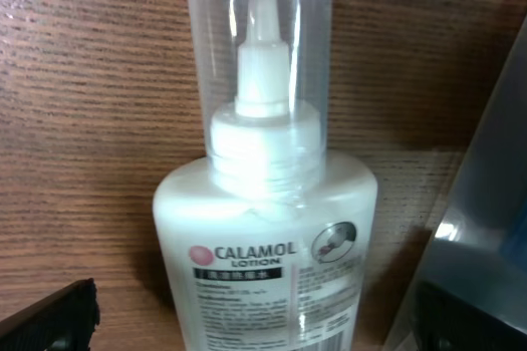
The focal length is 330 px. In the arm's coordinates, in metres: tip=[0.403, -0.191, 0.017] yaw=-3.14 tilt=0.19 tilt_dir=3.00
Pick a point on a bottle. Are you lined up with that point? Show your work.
Bottle: at (262, 209)
Where the gripper would land: (252, 296)
Gap right in the image ~ 0.002 m
Gap up in the image ~ 0.031 m
Image right, in the arm's axes = (cos(yaw), sin(yaw)) = (cos(-3.14), sin(-3.14)) = (-1.000, -0.002)
Image up, in the arm's axes = (-sin(yaw), cos(yaw)) = (0.002, -1.000)
Move = gap right * image right + gap up * image up = 0.002 * (-1.000, -0.002) + 0.031 * (0.002, -1.000) = (-0.002, -0.031) m
Target = tip + move = (0.403, -0.191) + (-0.002, -0.031) = (0.401, -0.222) m
Length of the move = sqrt((-0.002)**2 + (-0.031)**2) = 0.031 m
Lined up (within 0.02 m)? 0.031 >= 0.02, so no
